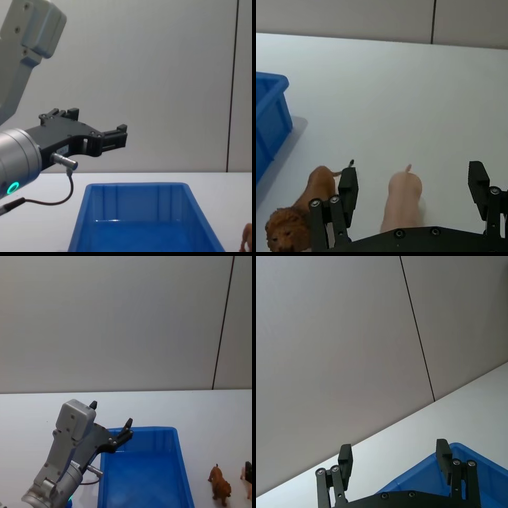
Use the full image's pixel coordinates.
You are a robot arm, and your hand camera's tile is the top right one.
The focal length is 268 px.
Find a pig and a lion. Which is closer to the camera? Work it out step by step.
Pig: at (401, 201), depth ≈ 22.3 cm
Lion: at (301, 215), depth ≈ 18.3 cm
Depths: 18.3 < 22.3
Closer to the camera: lion
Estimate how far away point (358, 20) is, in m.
0.534
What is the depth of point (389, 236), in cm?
10.9
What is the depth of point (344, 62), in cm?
47.3
